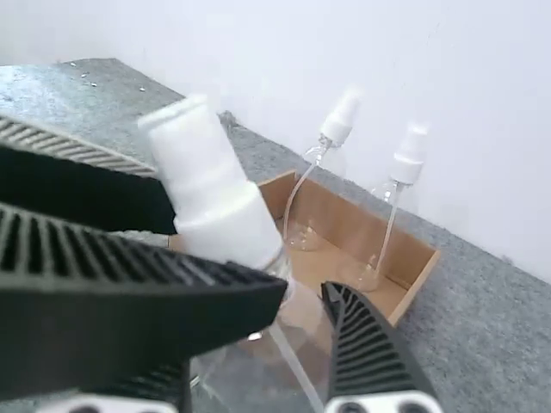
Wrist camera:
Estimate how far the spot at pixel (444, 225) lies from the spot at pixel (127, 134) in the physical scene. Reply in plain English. Approximately 39.0 centimeters.
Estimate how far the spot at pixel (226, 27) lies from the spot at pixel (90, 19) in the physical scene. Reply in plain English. Approximately 31.3 centimeters.
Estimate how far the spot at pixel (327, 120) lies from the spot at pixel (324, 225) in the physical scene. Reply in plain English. Approximately 10.6 centimeters.
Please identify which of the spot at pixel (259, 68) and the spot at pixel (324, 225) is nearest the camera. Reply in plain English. The spot at pixel (324, 225) is closer to the camera.
